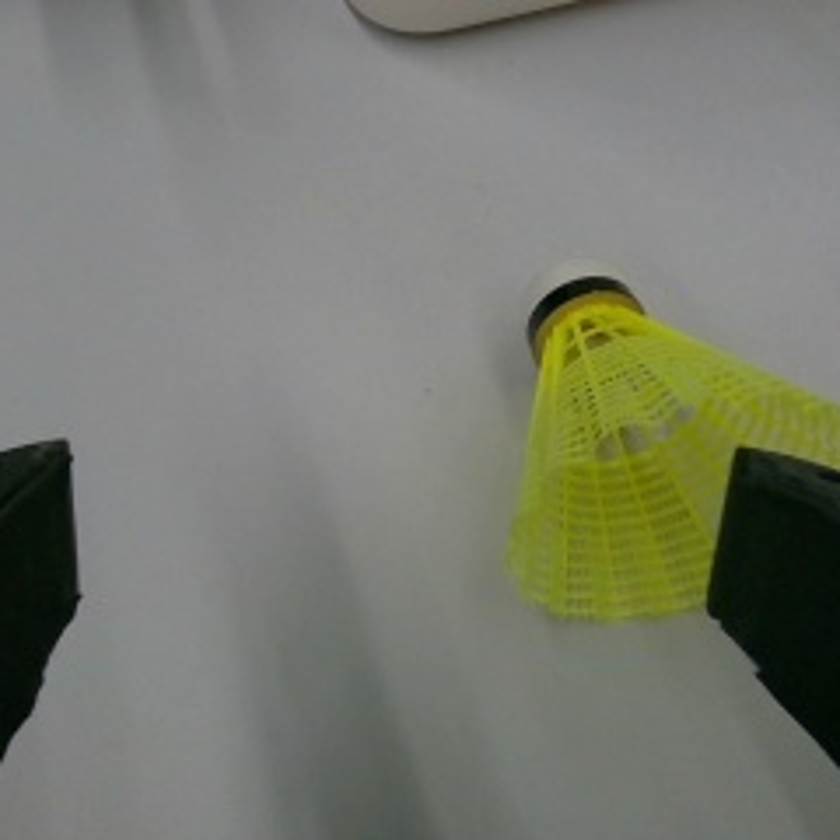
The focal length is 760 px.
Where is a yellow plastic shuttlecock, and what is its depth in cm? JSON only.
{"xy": [649, 404], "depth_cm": 13.9}
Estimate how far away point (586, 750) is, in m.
0.148
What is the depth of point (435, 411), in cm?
18.9
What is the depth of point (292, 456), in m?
0.186
